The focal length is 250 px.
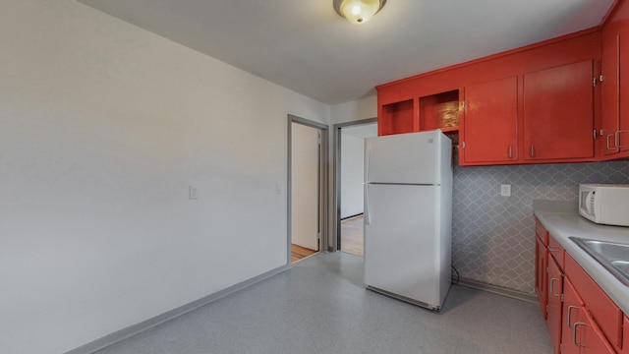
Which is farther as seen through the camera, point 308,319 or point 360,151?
point 360,151

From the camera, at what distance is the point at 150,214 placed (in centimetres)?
200

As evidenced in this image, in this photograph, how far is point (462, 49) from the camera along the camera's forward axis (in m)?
2.19

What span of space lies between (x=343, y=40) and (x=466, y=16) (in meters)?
0.89

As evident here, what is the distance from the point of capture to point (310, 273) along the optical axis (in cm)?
310

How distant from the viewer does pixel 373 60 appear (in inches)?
94.6

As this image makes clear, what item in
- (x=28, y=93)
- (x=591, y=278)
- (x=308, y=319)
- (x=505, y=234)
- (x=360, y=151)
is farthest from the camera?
(x=360, y=151)

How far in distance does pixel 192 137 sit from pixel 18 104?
102 cm

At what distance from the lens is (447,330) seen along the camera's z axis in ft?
6.35

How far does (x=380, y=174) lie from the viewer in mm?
2484

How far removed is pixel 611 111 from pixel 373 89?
2087 millimetres

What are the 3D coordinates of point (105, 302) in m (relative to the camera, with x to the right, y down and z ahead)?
(-1.49, 0.89, 1.77)

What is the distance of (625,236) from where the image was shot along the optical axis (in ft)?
4.66

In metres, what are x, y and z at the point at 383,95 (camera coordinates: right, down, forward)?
(0.84, -0.98, 3.01)

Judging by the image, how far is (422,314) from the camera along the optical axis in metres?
2.18

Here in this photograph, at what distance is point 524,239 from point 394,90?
201 centimetres

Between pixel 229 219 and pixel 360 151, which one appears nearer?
pixel 229 219

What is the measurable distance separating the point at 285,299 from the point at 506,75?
2926 millimetres

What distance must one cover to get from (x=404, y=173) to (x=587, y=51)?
162 centimetres

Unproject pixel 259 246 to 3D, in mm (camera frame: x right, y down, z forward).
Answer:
(-633, 804, 2889)

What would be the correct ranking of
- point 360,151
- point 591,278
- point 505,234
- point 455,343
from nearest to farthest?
point 591,278
point 455,343
point 505,234
point 360,151

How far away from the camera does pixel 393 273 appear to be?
7.91ft

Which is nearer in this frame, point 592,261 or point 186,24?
point 592,261
